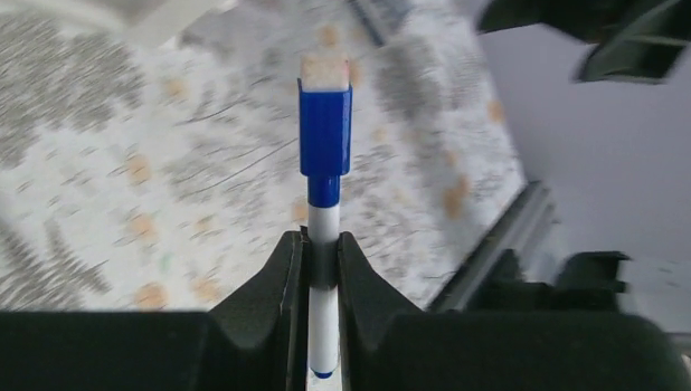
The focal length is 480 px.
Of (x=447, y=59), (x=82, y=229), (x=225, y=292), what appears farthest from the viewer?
(x=447, y=59)

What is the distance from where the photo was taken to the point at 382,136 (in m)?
0.484

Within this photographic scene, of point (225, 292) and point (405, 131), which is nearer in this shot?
point (225, 292)

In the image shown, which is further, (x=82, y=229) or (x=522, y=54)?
(x=522, y=54)

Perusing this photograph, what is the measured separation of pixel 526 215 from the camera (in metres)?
0.719

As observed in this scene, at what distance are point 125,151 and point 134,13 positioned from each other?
0.082 metres

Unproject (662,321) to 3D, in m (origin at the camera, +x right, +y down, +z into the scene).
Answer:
(0.284, 0.112, 0.442)

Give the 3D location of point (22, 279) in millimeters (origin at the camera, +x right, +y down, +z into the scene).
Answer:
(-158, 41, 230)

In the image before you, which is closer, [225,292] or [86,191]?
[86,191]

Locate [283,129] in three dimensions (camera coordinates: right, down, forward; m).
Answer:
(-0.050, -0.053, 0.381)

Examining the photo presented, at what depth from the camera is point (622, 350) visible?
34mm

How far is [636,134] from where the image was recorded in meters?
0.717

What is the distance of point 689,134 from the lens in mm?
682

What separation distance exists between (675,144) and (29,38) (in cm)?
78.4

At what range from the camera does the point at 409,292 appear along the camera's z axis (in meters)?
0.472

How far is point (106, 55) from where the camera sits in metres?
0.281

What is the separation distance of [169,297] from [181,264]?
2.2 centimetres

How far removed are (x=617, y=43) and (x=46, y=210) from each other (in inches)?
11.88

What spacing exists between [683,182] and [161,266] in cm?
74.1

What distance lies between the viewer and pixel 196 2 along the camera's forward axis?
256mm

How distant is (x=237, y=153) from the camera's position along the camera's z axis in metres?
0.343

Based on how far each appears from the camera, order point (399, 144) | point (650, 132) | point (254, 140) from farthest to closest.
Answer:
1. point (650, 132)
2. point (399, 144)
3. point (254, 140)

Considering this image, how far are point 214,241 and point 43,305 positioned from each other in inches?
4.18
